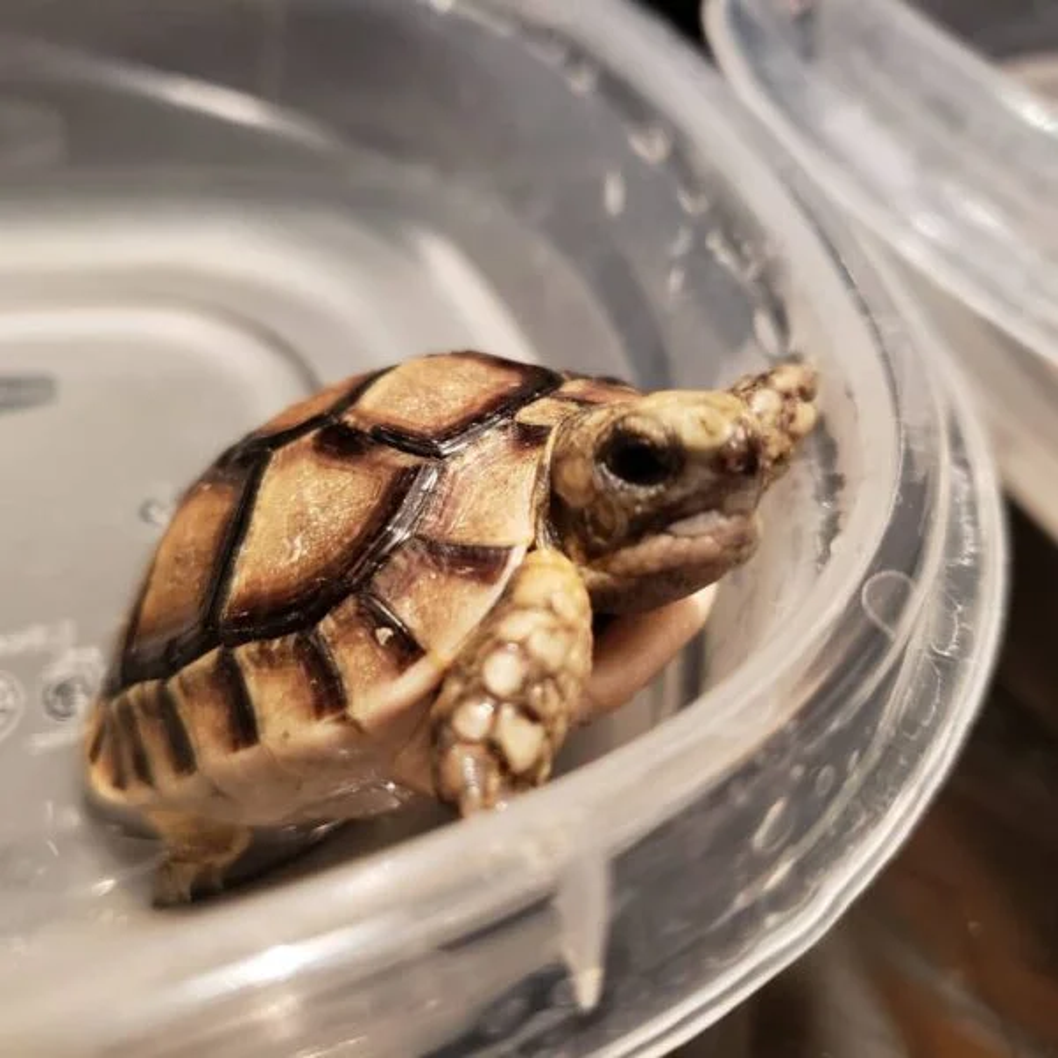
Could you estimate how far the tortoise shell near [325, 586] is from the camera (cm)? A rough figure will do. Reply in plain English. About 14 centimetres.
